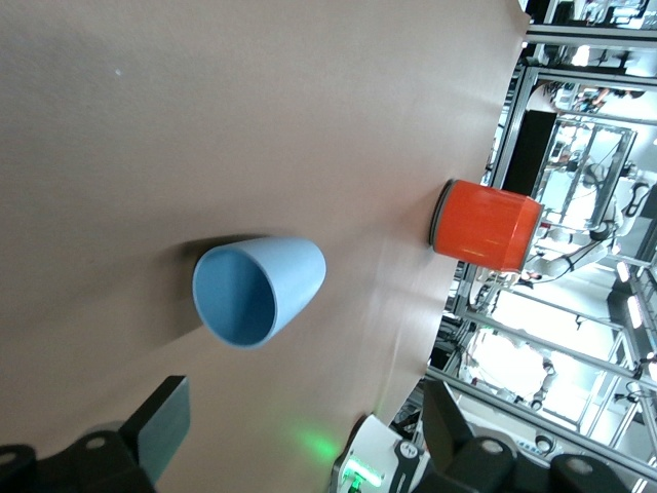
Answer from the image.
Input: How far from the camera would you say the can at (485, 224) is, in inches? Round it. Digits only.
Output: 33
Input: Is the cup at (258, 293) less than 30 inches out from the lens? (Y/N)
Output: Y
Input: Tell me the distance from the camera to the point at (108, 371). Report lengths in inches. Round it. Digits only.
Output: 10
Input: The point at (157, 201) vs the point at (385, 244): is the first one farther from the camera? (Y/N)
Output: N
